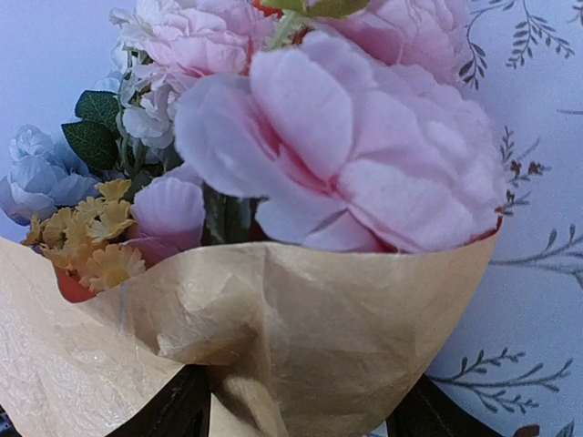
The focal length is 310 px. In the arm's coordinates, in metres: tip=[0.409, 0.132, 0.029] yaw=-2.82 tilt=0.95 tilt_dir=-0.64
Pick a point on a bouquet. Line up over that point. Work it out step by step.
Bouquet: pixel (264, 205)
Where the gripper would land: (297, 375)
Gap right in the image ≈ 0.026 m (as if seen from straight overhead; perspective puts the point's pixel left of the landing spot)
Gap up in the image ≈ 0.042 m
Image right, in the arm's axes = (cos(yaw), sin(yaw)) = (cos(-2.82), sin(-2.82)) = (-0.949, -0.316)
Image up, in the arm's axes = (-sin(yaw), cos(yaw)) = (0.316, -0.949)
Move = gap right * image right + gap up * image up = 0.026 * (-0.949, -0.316) + 0.042 * (0.316, -0.949) = (-0.011, -0.048) m
Target = tip + move = (0.409, 0.132) + (-0.011, -0.048) = (0.398, 0.084) m
Length of the move = sqrt((-0.011)^2 + (-0.048)^2) = 0.049 m
Lined up already (within 0.02 m)? 0.049 >= 0.02, so no
